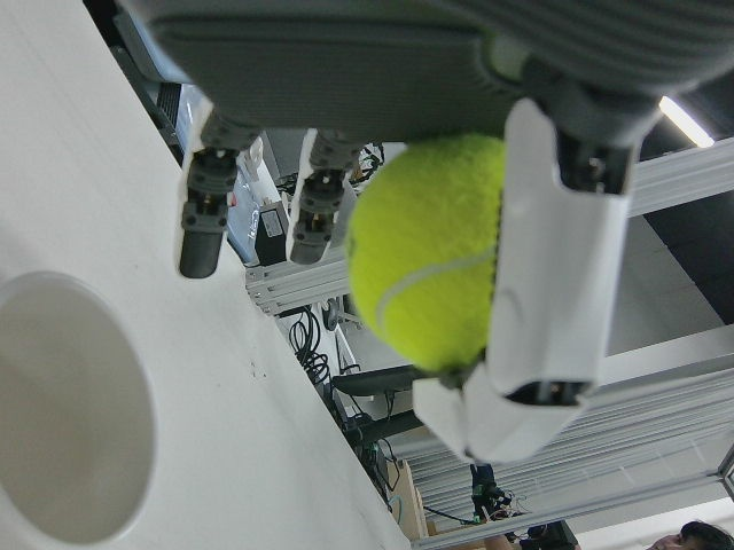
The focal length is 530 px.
Which sits closer to the camera, the spot at pixel (616, 250) or the spot at pixel (295, 371), in this frame?
The spot at pixel (616, 250).
From where the camera stands, is the spot at pixel (319, 197) or the ball closer?
The ball.
Using depth, how far is the spot at pixel (420, 339) from the spot at pixel (410, 97)? Roughly is fine.
5 centimeters.
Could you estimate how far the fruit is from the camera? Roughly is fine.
No fruit visible.
